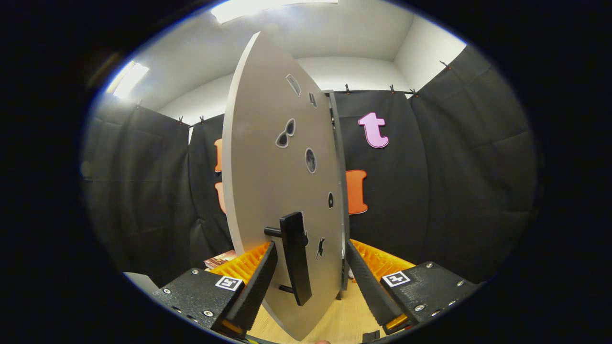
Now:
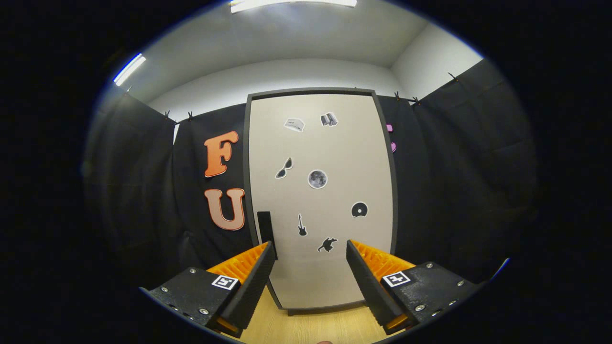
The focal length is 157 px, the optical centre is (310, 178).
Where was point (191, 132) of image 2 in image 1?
[203, 133]
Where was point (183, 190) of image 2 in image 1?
[196, 188]
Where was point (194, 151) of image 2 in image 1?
[206, 150]
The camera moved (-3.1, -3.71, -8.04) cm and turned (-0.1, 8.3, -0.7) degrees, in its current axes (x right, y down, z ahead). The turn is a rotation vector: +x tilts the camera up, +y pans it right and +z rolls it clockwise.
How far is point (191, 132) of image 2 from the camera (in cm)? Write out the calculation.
Same point in image 1: (203, 133)
Lens distortion: too large to triangulate
Depth by eye: about 99.9 cm
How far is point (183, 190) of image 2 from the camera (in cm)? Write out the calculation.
Same point in image 1: (196, 188)
Lens distortion: too large to triangulate
Depth by eye: about 94.8 cm
